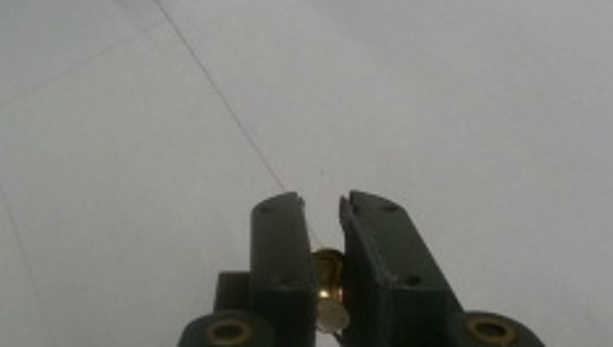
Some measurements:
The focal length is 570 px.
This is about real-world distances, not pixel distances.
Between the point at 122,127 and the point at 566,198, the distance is 16 centimeters.
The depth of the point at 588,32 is 22 centimeters.
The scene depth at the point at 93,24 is 25 centimeters.
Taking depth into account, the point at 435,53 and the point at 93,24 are 15 centimeters apart.
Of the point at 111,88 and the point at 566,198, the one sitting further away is the point at 111,88.
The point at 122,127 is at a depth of 22 centimeters.
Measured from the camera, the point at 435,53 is 23 centimeters away.
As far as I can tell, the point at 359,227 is 9 centimeters from the camera.
